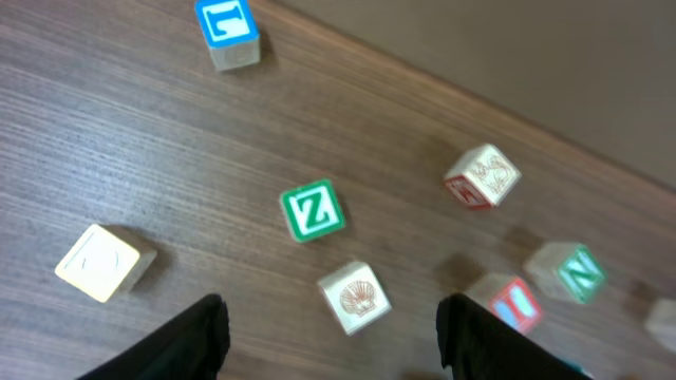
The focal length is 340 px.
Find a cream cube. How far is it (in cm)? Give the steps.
Position in the image: (353, 291)
Endpoints: (332, 309), (378, 283)
Apparent size = sqrt((378 - 332)^2 + (309 - 283)^2) = 53 px
Physical size ≈ 3.1 cm
Distance = focal length * physical size / apparent size = 340 * 3.1 / 53 = 19.9 cm
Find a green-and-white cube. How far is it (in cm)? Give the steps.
Position in the image: (311, 206)
Endpoints: (286, 219), (337, 202)
Apparent size = sqrt((337 - 286)^2 + (219 - 202)^2) = 54 px
Physical size ≈ 3.1 cm
Distance = focal length * physical size / apparent size = 340 * 3.1 / 54 = 19.5 cm
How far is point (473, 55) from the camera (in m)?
0.231
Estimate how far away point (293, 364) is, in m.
0.216
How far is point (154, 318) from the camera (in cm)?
20.5
